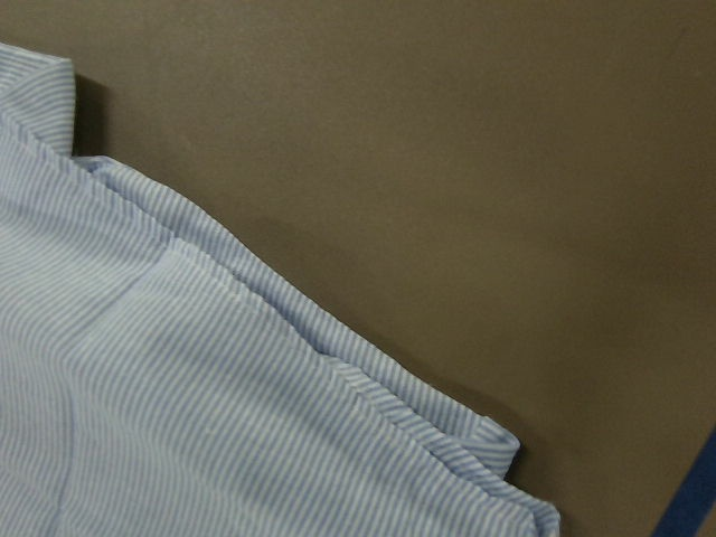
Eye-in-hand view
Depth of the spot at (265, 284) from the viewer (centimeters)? Roughly 18.1 centimeters.
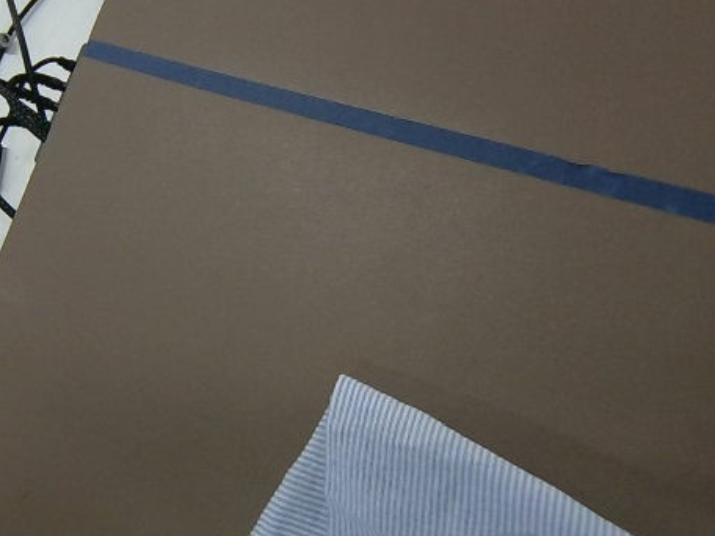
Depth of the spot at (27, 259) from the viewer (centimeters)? Roughly 37.3 centimeters.
